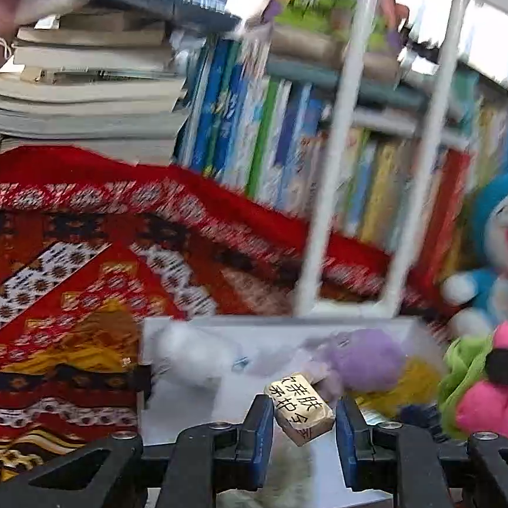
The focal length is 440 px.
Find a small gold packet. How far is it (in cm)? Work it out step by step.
Position in the image: (302, 413)
Endpoints: (278, 381), (319, 435)
Apparent span = sqrt((319 - 278)^2 + (435 - 381)^2) = 68 px
Real span ≈ 2.3 cm
Distance = focal length * real span / apparent span = 440 * 2.3 / 68 = 14.9 cm
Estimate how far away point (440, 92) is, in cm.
44.2
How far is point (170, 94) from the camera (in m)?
0.340
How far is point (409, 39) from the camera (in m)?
0.497
